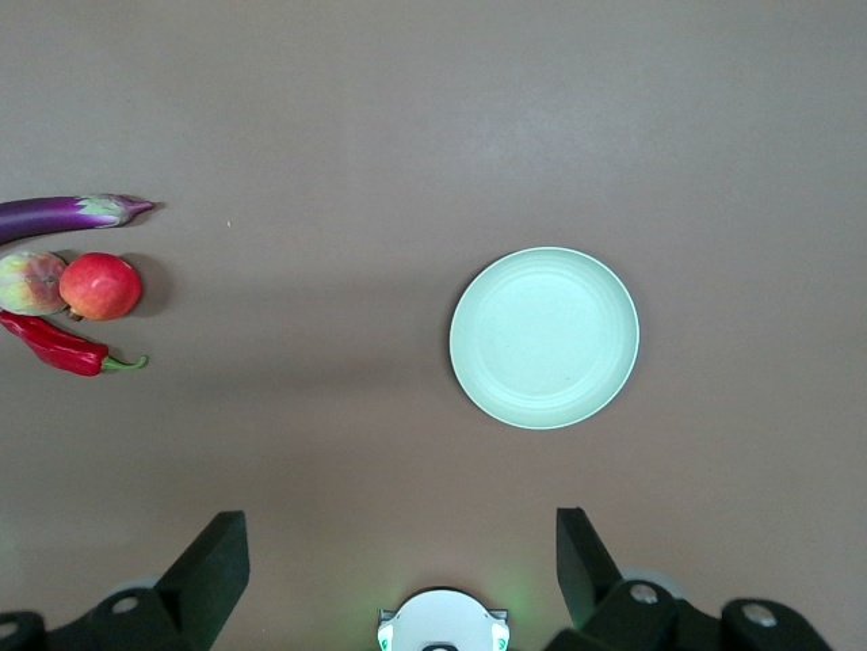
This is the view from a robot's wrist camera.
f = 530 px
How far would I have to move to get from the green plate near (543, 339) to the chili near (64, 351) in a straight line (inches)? 23.1in
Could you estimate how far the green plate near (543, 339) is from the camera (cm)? 64.4cm
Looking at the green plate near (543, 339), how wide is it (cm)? 22.5cm
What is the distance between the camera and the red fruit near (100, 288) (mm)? 585mm
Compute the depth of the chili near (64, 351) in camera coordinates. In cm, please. 63.6cm
